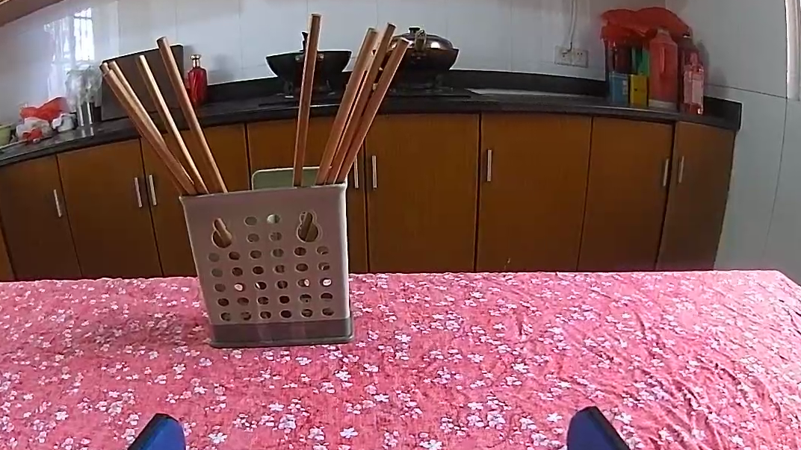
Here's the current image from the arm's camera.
### Can you confirm whether the perforated grey-green square holder seen at (276, 287) is narrower than 3 inches?
A) No
B) Yes
A) No

### Right or left: which way would the perforated grey-green square holder seen at (276, 287) need to move to be horizontally centred in the frame?
A) left
B) right
B) right

